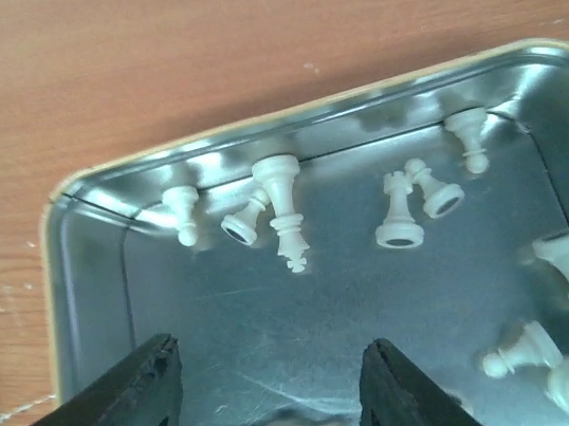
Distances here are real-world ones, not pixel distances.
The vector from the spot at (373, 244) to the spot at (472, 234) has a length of 3.8 centimeters.
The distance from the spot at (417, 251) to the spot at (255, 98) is 10.0 centimeters.
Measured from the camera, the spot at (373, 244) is 17.0 centimeters away.
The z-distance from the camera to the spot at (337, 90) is 19.0 centimeters.
